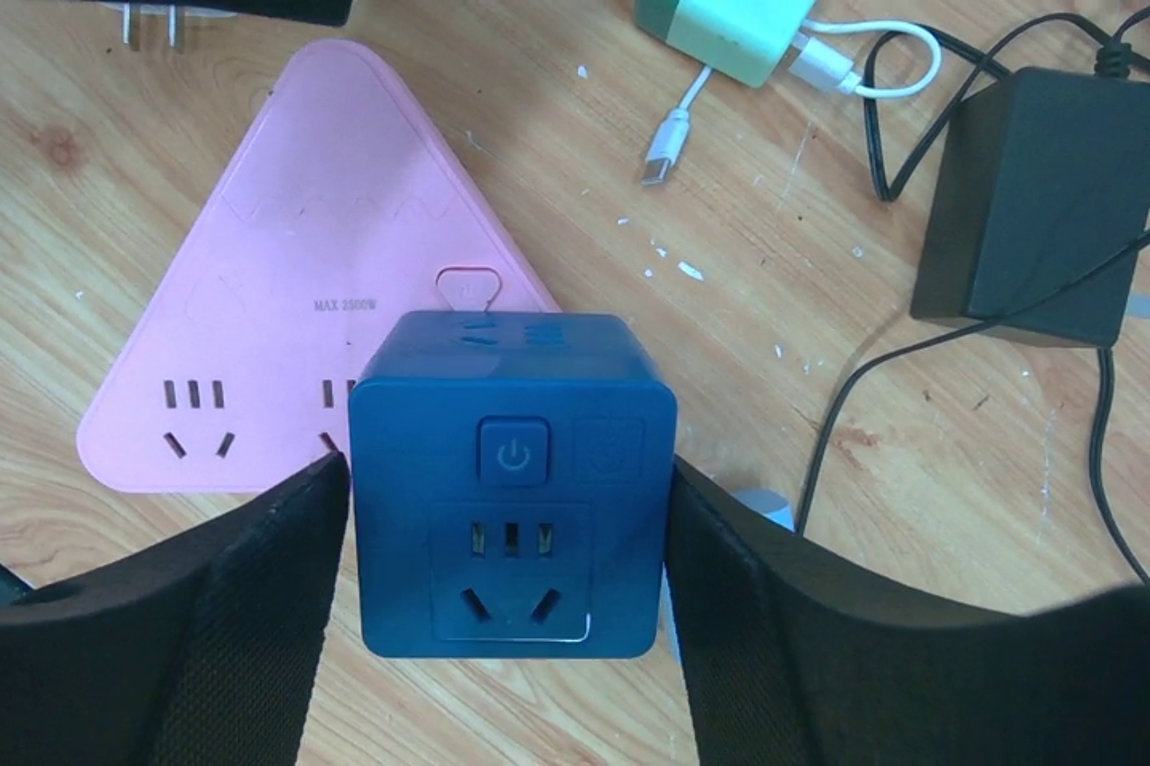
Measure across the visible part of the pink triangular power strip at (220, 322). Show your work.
Real size ≈ 12.0 cm
Endpoints: (82, 418), (457, 160)
Apparent size = √((457 - 82)² + (418 - 160)²) = 455 px
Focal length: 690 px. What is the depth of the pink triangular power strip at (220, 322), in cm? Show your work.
Distance from the camera = focal length × real size / apparent size = 690 × 12.0 / 455 = 18.2 cm
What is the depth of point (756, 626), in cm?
8.1
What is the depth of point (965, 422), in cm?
22.3
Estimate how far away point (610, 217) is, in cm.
21.5
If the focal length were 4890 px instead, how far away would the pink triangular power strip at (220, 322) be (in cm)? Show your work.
Distance from the camera = focal length × real size / apparent size = 4890 × 12.0 / 455 = 129.0 cm
